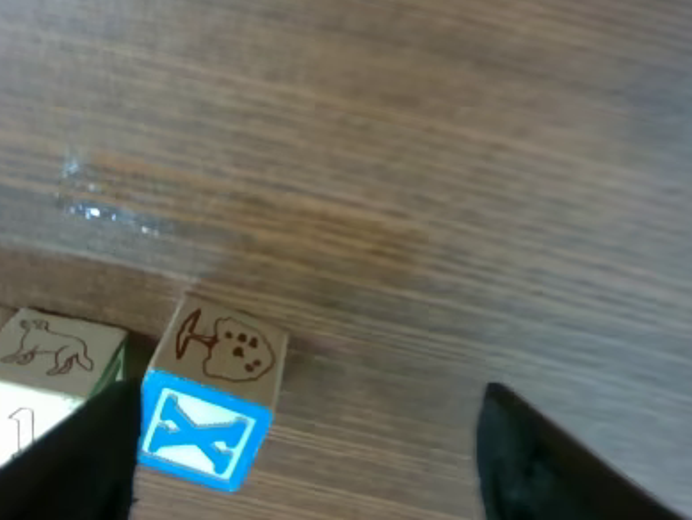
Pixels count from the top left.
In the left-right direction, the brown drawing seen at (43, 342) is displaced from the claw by 0.07m to the left.
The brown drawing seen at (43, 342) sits 0.15m from the camera.
